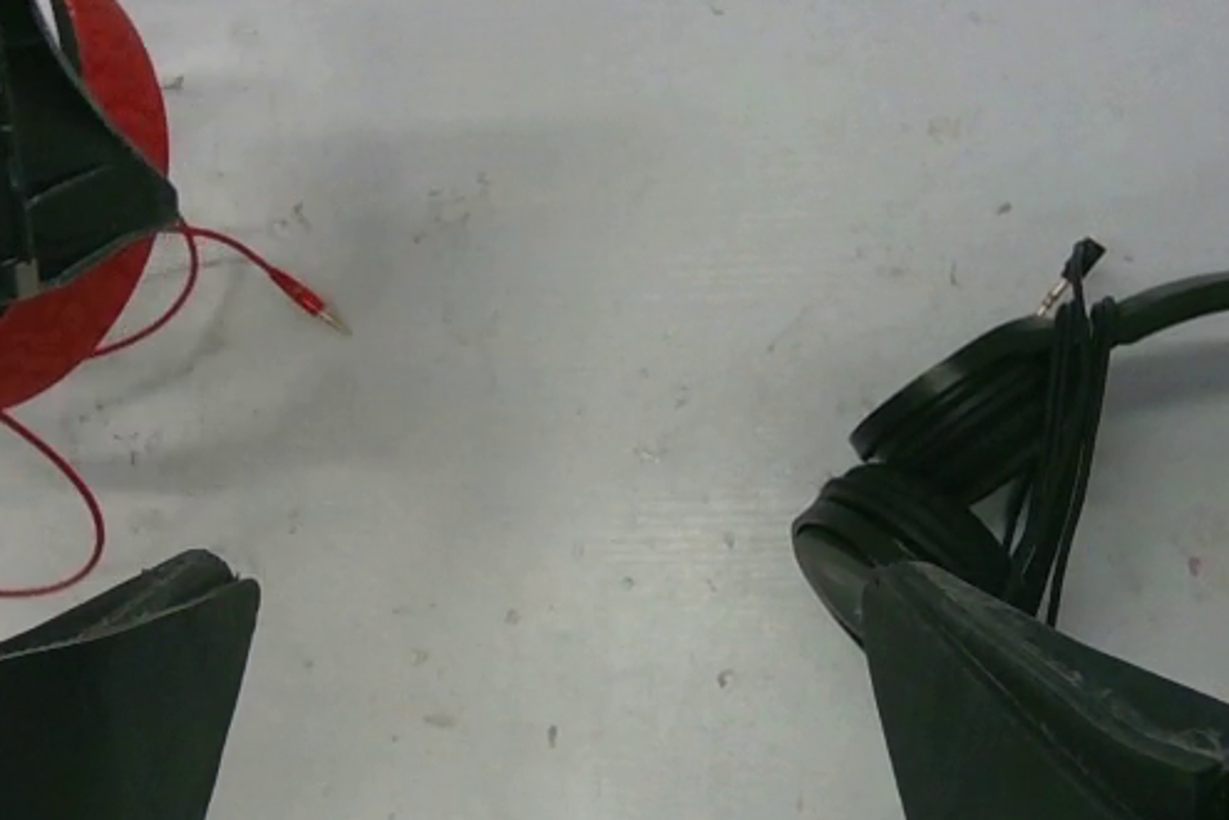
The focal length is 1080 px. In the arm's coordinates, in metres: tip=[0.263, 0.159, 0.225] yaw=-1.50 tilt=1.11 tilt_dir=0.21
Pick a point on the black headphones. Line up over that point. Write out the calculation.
Black headphones: pixel (986, 431)
Going straight down, the gripper lands at: (748, 634)
Offset right in the image: about 0.074 m
Offset up in the image: about 0.051 m
Image right, in the arm's axes = (cos(yaw), sin(yaw)) = (cos(-1.50), sin(-1.50)) = (0.071, -0.997)
Image up, in the arm's axes = (-sin(yaw), cos(yaw)) = (0.997, 0.071)
Move = offset right * image right + offset up * image up = 0.074 * (0.071, -0.997) + 0.051 * (0.997, 0.071) = (0.056, -0.070) m
Target = tip + move = (0.263, 0.159) + (0.056, -0.070) = (0.319, 0.089) m
Length of the move = sqrt(0.056^2 + (-0.070)^2) = 0.090 m
Lined up before moving (within 0.02 m)? 0.090 >= 0.02, so no
